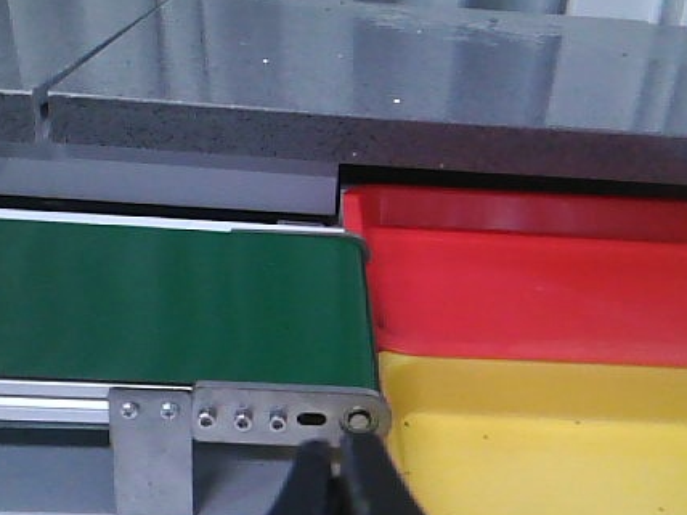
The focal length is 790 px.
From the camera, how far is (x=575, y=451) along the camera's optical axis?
1.311 feet

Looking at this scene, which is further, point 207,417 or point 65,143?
point 65,143

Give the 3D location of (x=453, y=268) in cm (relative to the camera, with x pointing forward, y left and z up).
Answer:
(58.0, -8.1, -0.8)

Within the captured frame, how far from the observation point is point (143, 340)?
34.4 cm

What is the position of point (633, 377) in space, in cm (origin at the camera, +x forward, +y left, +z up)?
(42.1, -15.4, -6.4)

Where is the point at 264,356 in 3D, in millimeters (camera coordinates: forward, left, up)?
(338, 34, -43)

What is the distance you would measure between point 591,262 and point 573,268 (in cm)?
2.3

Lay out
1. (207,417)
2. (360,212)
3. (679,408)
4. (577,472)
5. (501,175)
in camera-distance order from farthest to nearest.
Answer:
1. (501,175)
2. (360,212)
3. (679,408)
4. (577,472)
5. (207,417)

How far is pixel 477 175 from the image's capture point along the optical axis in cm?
63.5

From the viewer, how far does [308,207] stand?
644 mm

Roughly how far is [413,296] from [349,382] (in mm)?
219

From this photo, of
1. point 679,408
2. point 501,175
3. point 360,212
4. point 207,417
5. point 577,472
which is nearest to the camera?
point 207,417

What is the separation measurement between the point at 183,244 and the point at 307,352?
4.90 inches

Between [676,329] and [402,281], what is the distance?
182 mm

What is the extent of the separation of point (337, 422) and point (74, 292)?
147 millimetres

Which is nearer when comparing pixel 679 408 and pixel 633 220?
pixel 679 408

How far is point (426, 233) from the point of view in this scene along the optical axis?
63.6 centimetres

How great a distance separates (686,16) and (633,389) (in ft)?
3.02

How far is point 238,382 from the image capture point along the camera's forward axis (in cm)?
31.9

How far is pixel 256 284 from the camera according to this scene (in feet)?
1.31

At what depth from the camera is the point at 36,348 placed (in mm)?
332

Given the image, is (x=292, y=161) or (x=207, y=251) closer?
(x=207, y=251)

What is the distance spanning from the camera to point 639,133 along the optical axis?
1.969 feet
